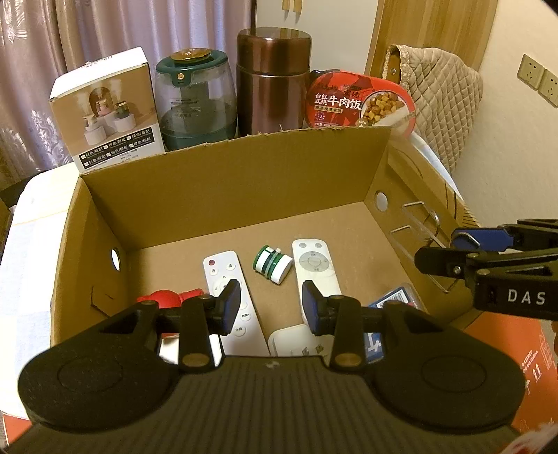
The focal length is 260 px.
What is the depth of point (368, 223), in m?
0.333
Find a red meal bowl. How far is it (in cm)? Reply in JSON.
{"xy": [359, 101], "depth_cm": 39.4}
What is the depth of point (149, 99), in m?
0.273
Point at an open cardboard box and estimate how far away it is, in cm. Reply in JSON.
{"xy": [227, 182], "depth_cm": 25.3}
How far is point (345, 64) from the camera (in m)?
0.525
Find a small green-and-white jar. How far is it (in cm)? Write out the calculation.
Location: (272, 264)
Opposite edges: (257, 254), (287, 273)
Apparent size = √((287 - 257)² + (273 - 254)²) = 36 px
True size ≈ 3.7 cm
Distance = focal length · true size / apparent size = 260 · 3.7 / 36 = 26.7 cm
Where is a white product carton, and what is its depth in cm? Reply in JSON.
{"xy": [105, 108], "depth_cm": 24.4}
